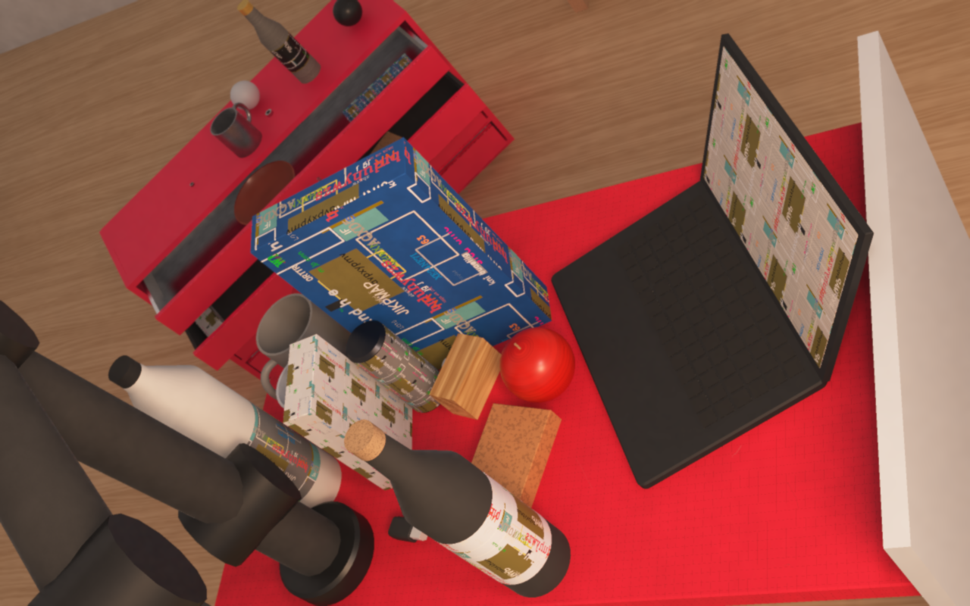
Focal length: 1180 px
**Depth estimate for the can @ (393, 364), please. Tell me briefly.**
About 1.29 metres from the camera.

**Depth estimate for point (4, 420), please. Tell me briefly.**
About 0.86 metres from the camera.

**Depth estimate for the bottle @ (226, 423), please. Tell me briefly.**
About 1.24 metres from the camera.

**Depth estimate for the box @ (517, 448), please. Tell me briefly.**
About 1.23 metres from the camera.

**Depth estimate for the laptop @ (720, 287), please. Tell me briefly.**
About 1.21 metres from the camera.

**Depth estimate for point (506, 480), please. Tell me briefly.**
About 1.22 metres from the camera.

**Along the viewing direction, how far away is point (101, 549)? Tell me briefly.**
About 0.76 metres.

